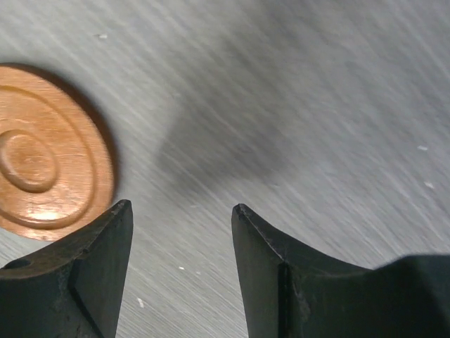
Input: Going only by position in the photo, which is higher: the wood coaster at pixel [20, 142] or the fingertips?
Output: the wood coaster at pixel [20, 142]
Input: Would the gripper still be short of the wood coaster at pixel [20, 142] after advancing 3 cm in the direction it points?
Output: yep
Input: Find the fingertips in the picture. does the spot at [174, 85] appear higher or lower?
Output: higher
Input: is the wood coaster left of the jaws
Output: yep
